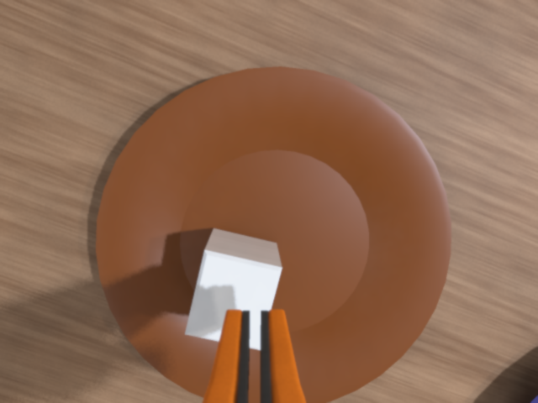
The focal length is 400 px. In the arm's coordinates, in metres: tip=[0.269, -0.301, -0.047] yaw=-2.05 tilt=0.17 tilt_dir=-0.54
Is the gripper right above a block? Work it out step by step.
Block: at (234, 284)
Going straight down, the gripper lands at: (254, 297)
Error right in the picture ~ -0.007 m
Error up in the picture ~ 0.005 m
Picture right, in the arm's axes = (cos(yaw), sin(yaw)) = (cos(-2.05), sin(-2.05)) = (-0.461, -0.887)
Picture up, in the arm's axes = (-sin(yaw), cos(yaw)) = (0.887, -0.461)
Move = error right * picture right + error up * picture up = -0.007 * (-0.461, -0.887) + 0.005 * (0.887, -0.461) = (0.008, 0.004) m
Target = tip + move = (0.269, -0.301) + (0.008, 0.004) = (0.277, -0.297) m
Length of the move = sqrt(0.008**2 + 0.004**2) = 0.009 m
Lined up (within 0.02 m)? 0.009 < 0.02, so yes
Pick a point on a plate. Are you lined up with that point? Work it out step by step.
Plate: at (293, 194)
Going straight down, the gripper lands at: (254, 297)
Error right in the picture ~ 0.018 m
Error up in the picture ~ 0.034 m
Picture right, in the arm's axes = (cos(yaw), sin(yaw)) = (cos(-2.05), sin(-2.05)) = (-0.461, -0.887)
Picture up, in the arm's axes = (-sin(yaw), cos(yaw)) = (0.887, -0.461)
Move = error right * picture right + error up * picture up = 0.018 * (-0.461, -0.887) + 0.034 * (0.887, -0.461) = (0.022, -0.032) m
Target = tip + move = (0.269, -0.301) + (0.022, -0.032) = (0.291, -0.333) m
Length of the move = sqrt(0.022**2 + (-0.032)**2) = 0.039 m
Lined up (within 0.02 m)? 0.039 >= 0.02, so no
